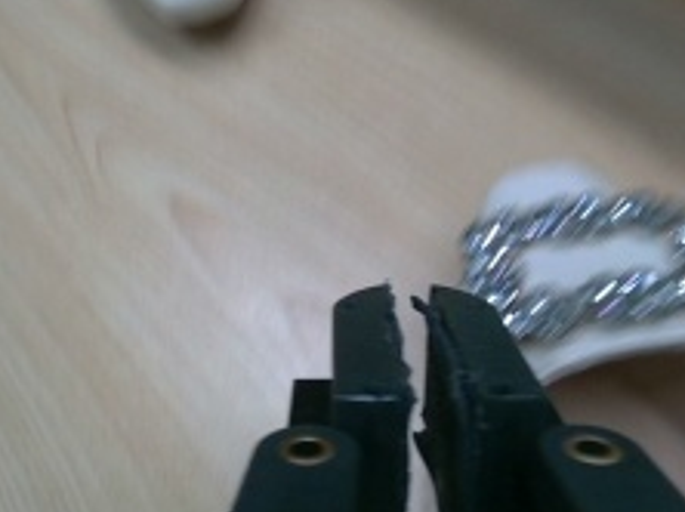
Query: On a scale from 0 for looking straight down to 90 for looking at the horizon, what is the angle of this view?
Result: approximately 37°
